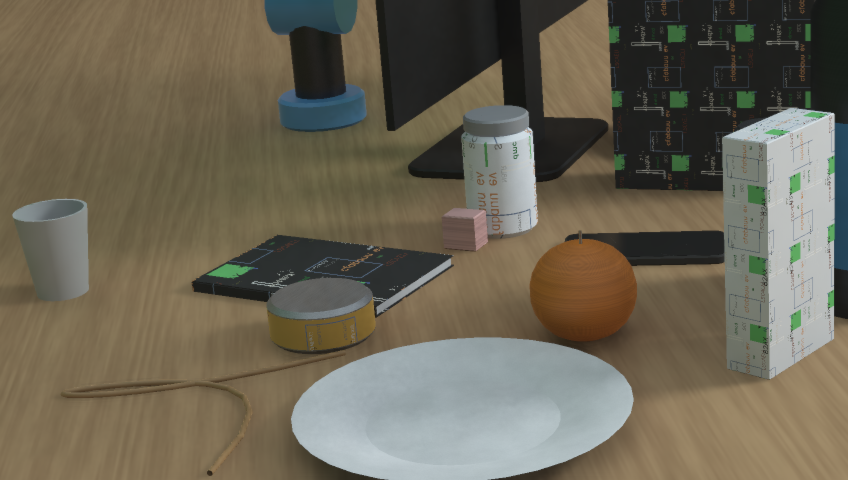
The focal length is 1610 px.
[request] From the viewpoint of this shot, is the phone at pixel 664,246 under 0.8m away?
[reply] No.
[request] Let me know the depth of the block at pixel 464,229. Reply in plain English.
[reply] Somewhere near 1.45m.
[request] How much larger is the depth of the book at pixel 323,260 than that of the spot at pixel 299,402? Reply in plain English.
[reply] 0.31m more distance.
[request] If I'm looking through this camera, how far away is the spot at pixel 287,97? Reply in plain English.
[reply] About 1.94m.
